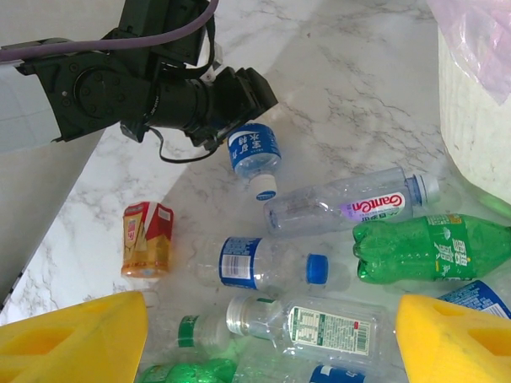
Operator: To measure how far the green bottle at <438, 248> is from the gripper, holding the tape's zero end at the gripper, which way would the tape run as seen from the camera, left or right?
[A] right
[B] left
Robot: A
Operator: If you read the photo like a line of English text, does the green bottle at <438, 248> come after or before the middle?
[A] before
[B] after
Robot: B
